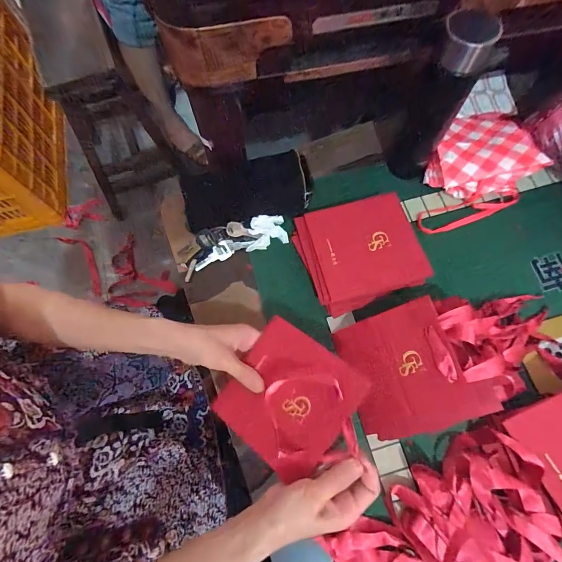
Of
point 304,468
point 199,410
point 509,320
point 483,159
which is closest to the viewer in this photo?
point 304,468

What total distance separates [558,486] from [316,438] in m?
0.29

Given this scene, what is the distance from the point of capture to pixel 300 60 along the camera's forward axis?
1.355 feet

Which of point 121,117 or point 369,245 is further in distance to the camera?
point 121,117

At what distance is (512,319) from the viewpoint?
441mm

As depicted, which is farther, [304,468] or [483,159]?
[483,159]

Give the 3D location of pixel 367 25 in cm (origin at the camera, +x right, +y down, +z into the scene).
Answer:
(10.0, -29.2, 38.9)

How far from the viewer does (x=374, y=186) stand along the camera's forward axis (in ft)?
1.85

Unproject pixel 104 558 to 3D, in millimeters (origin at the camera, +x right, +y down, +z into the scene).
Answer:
(-230, 363, 389)

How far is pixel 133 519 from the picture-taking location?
40.9cm

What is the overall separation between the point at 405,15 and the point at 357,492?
1.726ft

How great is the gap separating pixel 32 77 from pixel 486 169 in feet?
4.05

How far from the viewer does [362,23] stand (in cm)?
38.4

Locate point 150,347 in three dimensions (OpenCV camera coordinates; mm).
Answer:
(-155, 81, 374)

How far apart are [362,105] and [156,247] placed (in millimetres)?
758

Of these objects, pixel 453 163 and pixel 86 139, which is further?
pixel 86 139

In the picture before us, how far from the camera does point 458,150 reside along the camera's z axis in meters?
0.50

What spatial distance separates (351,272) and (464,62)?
26.6 centimetres

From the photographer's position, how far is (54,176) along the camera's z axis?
1085mm

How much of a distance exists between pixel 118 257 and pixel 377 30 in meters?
0.92

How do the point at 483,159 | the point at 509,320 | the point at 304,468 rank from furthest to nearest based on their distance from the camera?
the point at 483,159, the point at 509,320, the point at 304,468

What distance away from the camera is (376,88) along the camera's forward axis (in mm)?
464

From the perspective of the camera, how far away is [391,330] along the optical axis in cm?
40.0
